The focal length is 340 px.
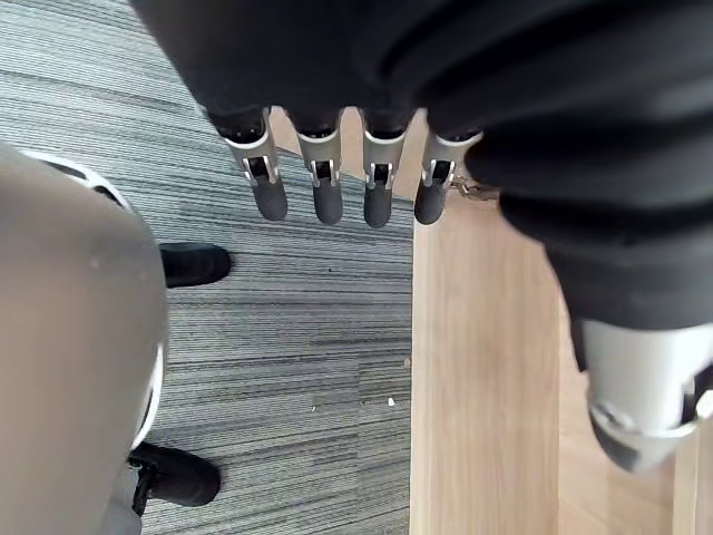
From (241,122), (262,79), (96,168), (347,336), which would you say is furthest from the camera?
(347,336)

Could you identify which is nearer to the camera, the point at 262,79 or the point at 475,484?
the point at 262,79

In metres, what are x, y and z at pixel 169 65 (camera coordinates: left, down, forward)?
(0.314, -0.339, 0.538)

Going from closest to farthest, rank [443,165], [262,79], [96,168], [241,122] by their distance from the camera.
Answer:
[262,79] → [241,122] → [443,165] → [96,168]

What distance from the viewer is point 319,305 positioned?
62.5cm

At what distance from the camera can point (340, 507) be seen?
0.627 m

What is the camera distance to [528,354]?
2.456ft

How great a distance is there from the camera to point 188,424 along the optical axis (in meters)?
0.530

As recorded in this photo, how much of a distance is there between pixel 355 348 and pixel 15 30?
703 mm

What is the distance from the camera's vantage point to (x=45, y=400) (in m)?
0.104

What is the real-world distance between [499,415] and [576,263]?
76.2cm

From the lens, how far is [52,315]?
10.9 centimetres

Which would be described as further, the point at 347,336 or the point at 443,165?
the point at 347,336

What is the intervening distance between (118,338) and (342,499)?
0.633 meters

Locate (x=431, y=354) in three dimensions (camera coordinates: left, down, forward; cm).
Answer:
(-12.4, 14.8, 65.4)

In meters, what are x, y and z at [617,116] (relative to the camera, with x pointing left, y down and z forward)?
(-0.029, -0.019, 0.040)

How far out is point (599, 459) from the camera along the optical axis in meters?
0.683

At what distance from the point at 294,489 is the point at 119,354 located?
1.882 feet

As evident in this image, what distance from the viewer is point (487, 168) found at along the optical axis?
59 mm

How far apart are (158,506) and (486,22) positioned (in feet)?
2.247

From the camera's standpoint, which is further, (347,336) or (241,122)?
(347,336)

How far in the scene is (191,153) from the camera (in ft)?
1.795
